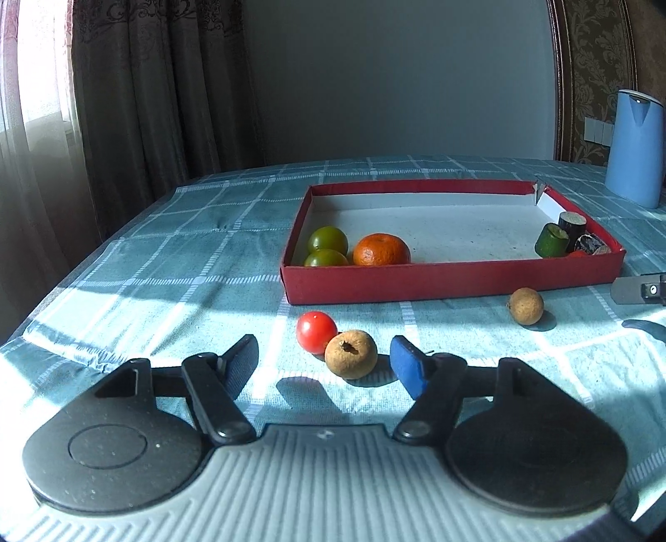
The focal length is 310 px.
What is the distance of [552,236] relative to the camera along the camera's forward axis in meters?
0.24

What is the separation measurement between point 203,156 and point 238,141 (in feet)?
0.92

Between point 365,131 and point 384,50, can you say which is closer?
point 384,50

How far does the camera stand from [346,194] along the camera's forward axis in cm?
37.6

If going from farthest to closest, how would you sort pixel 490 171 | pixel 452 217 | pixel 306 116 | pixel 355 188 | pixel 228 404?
pixel 306 116 > pixel 490 171 > pixel 355 188 > pixel 452 217 > pixel 228 404

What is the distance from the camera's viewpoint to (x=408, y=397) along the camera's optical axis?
150mm

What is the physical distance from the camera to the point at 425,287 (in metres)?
0.21

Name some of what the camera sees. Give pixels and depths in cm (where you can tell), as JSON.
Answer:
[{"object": "red tomato", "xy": [316, 331], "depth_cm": 18.1}, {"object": "blue kettle", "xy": [634, 148]}, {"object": "orange", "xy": [381, 249], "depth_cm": 22.9}, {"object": "brown fruit", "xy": [351, 354], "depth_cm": 15.9}, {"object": "red tray", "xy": [416, 280], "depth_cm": 21.1}]

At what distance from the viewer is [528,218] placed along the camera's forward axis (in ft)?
1.07

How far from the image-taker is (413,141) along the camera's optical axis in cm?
115.7

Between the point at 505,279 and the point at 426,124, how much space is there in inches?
43.33

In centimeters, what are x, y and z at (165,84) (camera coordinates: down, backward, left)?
(-52.9, -70.2, 47.2)

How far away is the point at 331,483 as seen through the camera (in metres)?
0.05

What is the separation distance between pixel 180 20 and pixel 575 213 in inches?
44.43

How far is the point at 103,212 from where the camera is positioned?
0.67m

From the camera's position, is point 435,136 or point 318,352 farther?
point 435,136

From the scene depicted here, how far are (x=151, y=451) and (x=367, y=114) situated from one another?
1.30 m

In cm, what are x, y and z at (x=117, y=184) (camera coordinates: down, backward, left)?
(-23.7, -74.1, 61.6)
